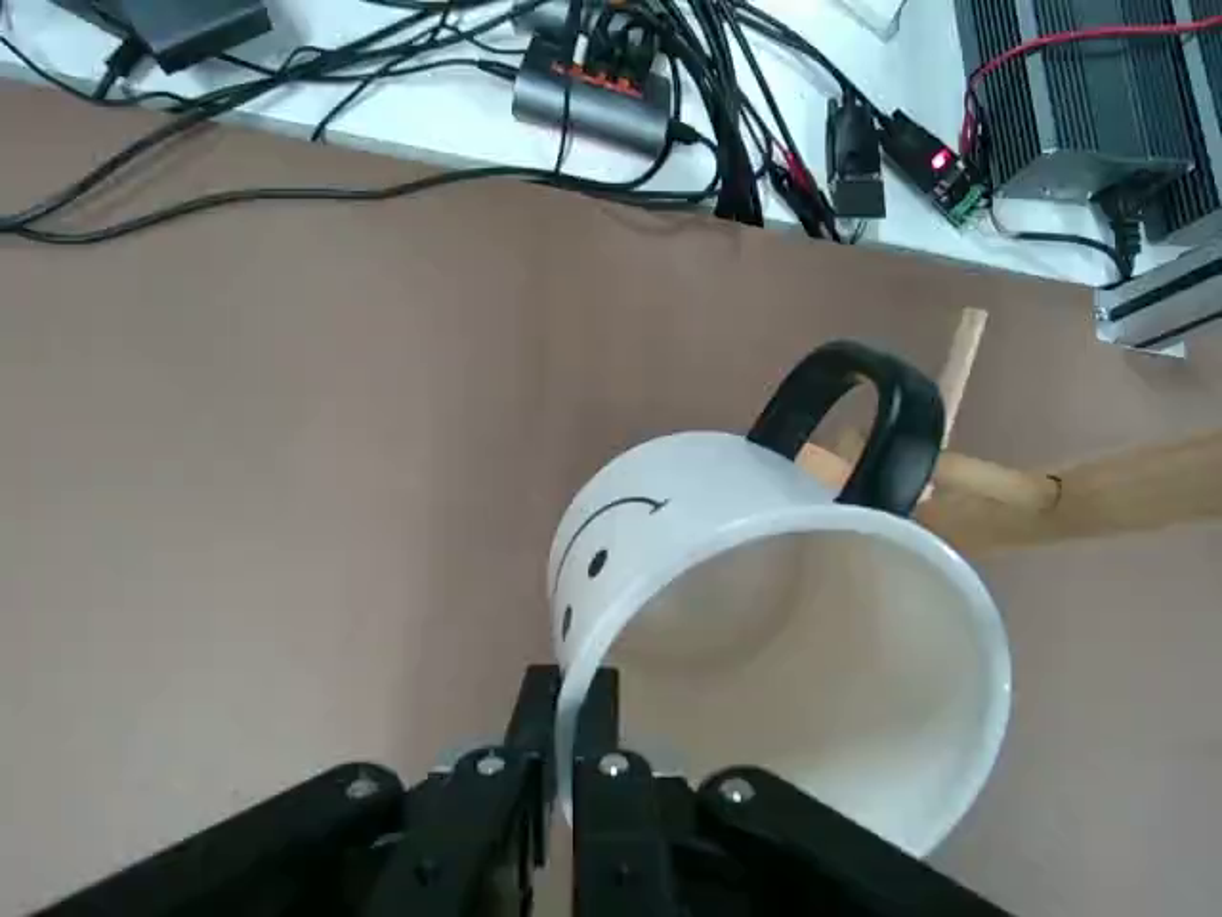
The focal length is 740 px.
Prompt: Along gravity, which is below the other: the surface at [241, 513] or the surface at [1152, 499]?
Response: the surface at [241, 513]

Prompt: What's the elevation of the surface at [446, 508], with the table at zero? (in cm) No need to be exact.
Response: roughly 0 cm

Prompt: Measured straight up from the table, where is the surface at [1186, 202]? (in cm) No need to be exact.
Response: roughly 4 cm

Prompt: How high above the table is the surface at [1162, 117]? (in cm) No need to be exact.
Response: roughly 5 cm

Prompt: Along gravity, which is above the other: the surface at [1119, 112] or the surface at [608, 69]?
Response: the surface at [1119, 112]

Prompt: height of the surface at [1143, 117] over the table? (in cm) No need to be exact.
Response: roughly 5 cm

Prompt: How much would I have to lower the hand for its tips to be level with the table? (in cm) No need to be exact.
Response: roughly 24 cm

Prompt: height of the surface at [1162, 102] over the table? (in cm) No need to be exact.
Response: roughly 5 cm

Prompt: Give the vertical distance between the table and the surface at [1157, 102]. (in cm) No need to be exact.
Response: roughly 5 cm

